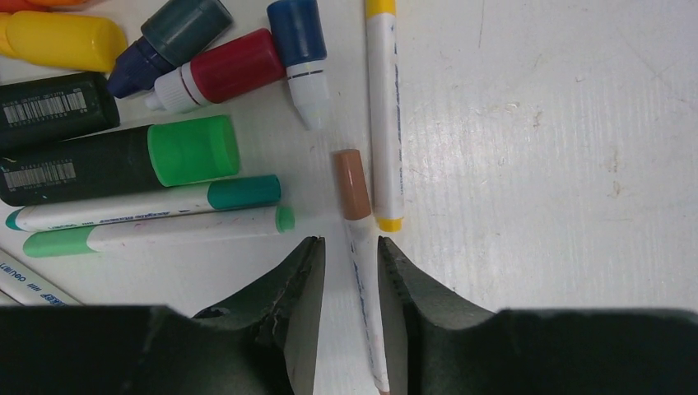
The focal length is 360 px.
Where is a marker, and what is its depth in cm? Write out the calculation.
Pixel: (381, 20)
Opposite edges: (371, 116), (399, 115)
Size in the image = √((399 - 371)² + (116 - 115)²) = 28 px
Physical size ≈ 1.3 cm
Depth = focal length · physical size / size in the image = 360 · 1.3 / 28 = 16.7 cm
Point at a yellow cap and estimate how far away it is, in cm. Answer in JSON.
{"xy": [391, 225], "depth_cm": 16.4}
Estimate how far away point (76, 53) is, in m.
0.140
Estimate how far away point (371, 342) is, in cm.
17.7
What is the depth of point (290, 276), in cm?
9.8
